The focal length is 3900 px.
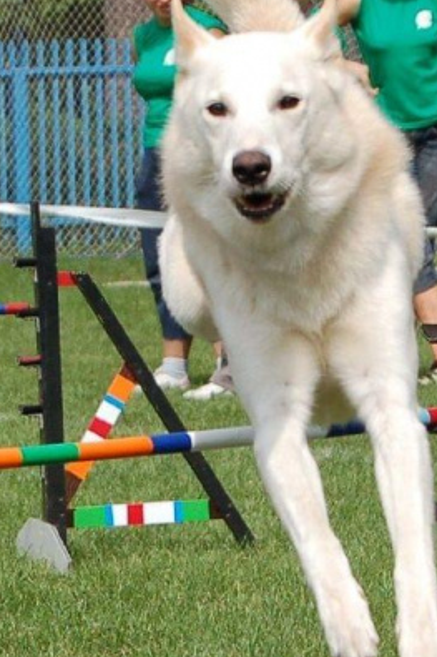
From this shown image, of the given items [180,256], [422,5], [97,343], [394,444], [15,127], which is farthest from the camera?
[15,127]

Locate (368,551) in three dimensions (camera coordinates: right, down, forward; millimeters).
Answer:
(496, 738, 12930)

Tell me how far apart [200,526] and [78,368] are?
900cm

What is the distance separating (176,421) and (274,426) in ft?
19.3

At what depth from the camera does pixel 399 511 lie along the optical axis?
695cm

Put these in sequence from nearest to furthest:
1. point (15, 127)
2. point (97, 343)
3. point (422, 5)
point (422, 5)
point (97, 343)
point (15, 127)

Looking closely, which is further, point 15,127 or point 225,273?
point 15,127

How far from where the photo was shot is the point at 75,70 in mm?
37565

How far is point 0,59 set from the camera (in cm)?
3739

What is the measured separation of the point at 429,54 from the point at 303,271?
11203mm

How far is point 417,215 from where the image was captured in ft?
27.7

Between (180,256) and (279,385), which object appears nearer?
(279,385)

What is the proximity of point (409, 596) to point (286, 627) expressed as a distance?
432 cm

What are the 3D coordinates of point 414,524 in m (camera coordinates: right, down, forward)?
(0.35, 0.35, 6.91)

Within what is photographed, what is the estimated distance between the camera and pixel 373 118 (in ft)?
26.4

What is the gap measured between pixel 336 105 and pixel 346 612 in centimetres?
157

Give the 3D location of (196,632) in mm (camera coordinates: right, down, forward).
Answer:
(-61, 860, 11038)

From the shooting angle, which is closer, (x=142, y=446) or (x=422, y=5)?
(x=142, y=446)

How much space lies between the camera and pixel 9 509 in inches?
586

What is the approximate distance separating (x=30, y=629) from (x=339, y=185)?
3.87 m

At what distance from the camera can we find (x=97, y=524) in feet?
39.5

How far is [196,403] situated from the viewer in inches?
760

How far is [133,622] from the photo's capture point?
11.3 m
